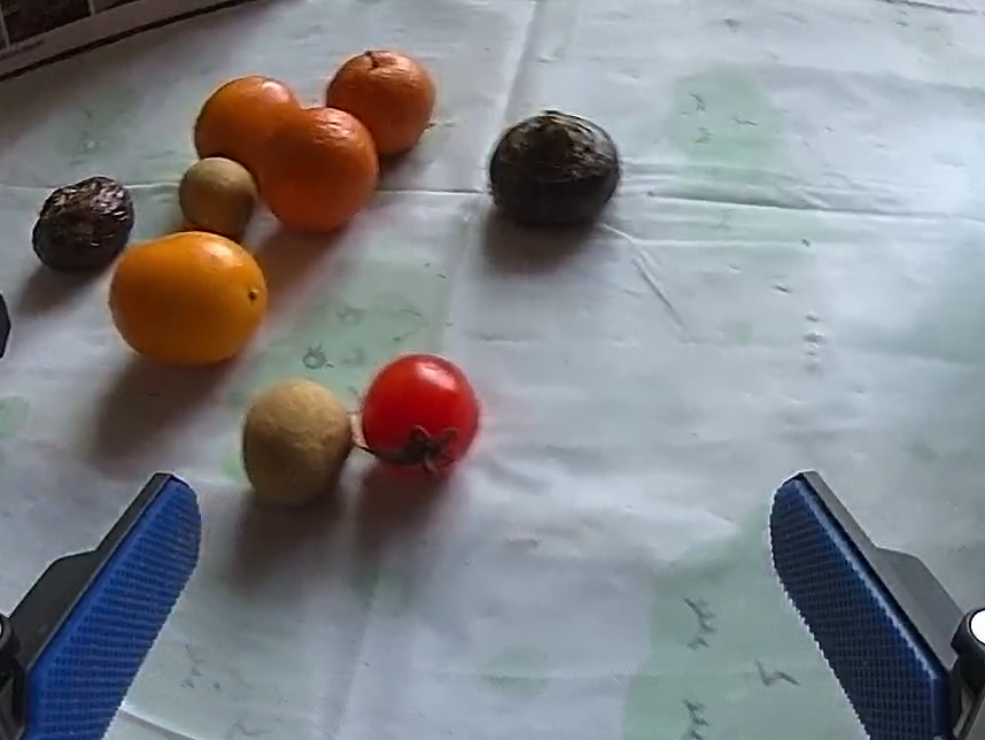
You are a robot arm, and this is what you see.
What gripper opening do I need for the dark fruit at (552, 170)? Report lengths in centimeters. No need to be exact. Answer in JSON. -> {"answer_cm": 4}
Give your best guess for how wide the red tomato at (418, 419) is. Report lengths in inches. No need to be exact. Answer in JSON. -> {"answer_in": 1}
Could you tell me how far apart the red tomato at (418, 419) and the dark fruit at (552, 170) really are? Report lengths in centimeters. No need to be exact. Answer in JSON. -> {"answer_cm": 9}
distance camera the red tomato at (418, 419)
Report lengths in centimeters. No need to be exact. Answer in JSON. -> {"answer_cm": 15}
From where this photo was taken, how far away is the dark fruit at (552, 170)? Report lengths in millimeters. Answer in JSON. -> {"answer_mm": 202}
